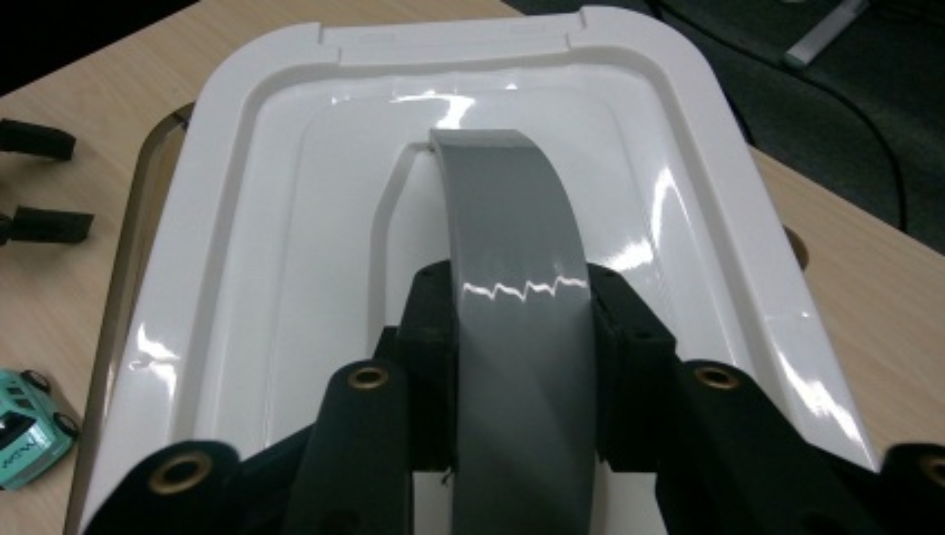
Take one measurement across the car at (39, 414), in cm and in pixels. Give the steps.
Physical span: about 5.9 cm
Opposite edges: (39, 373), (39, 475)
Apparent span = 475 - 373 = 102 px
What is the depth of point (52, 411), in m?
0.27
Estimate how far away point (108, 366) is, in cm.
29.8
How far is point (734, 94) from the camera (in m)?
1.36
